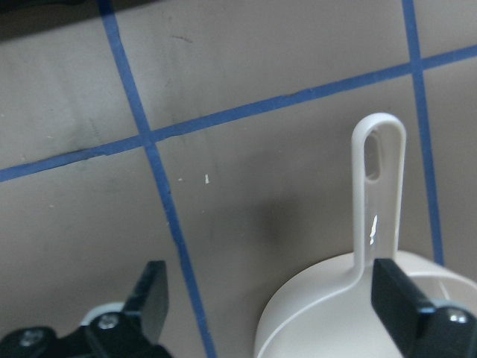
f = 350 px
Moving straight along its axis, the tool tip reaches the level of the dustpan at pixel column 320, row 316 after sixteen centimetres.
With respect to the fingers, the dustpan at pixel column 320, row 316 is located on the right.
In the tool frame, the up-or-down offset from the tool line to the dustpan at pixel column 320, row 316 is thirteen centimetres down.
